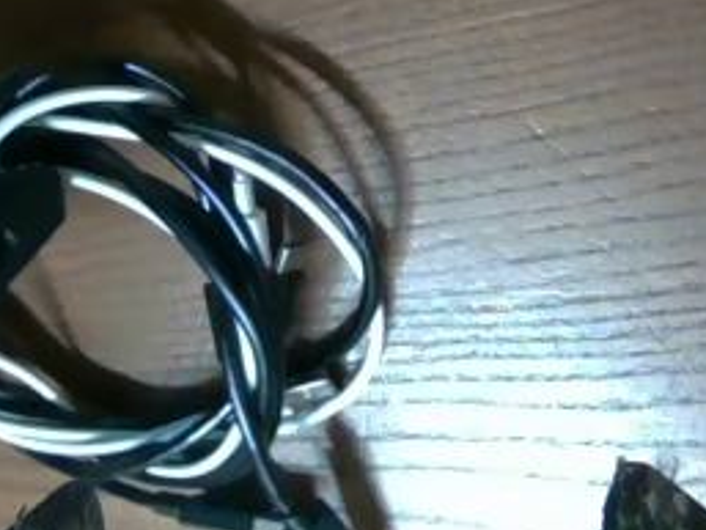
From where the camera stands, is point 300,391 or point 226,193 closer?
point 226,193

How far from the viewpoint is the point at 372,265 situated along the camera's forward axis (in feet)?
0.656

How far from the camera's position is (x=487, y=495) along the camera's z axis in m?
0.218

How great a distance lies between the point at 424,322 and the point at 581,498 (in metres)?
0.056

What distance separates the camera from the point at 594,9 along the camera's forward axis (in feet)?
0.585

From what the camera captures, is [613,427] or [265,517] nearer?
[613,427]

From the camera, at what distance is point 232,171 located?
0.191m

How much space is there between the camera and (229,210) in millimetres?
189

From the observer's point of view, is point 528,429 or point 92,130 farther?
point 528,429

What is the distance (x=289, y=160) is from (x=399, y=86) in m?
0.029

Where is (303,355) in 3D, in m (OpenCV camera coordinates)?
(-0.012, 0.022, 0.220)

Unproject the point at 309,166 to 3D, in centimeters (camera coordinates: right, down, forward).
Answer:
(-0.9, -2.1, 19.0)

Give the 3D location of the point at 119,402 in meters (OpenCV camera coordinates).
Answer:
(-0.063, 0.037, 0.239)

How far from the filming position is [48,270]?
0.233 meters

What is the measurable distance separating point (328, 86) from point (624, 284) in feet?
0.255

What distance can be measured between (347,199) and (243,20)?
4.7 centimetres

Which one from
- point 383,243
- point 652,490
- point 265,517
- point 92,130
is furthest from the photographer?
point 265,517

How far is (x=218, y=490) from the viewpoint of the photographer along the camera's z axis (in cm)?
23.1

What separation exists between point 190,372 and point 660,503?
162mm

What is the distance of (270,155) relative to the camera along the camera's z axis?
0.187m

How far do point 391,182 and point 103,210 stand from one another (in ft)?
0.246

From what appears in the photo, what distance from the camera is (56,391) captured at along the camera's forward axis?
0.243m

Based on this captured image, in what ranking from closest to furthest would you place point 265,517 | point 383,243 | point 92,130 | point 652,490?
point 652,490
point 92,130
point 383,243
point 265,517
